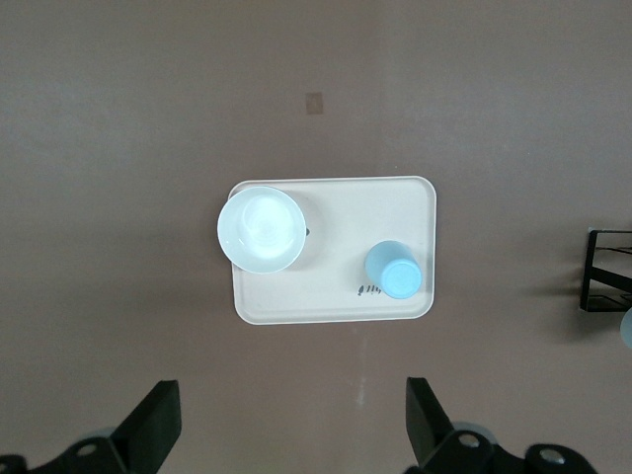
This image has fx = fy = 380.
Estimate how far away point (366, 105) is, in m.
0.54
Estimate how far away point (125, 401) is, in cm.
60.8
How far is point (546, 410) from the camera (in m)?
0.64
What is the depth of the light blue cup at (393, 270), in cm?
51.7
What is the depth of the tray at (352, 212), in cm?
58.2
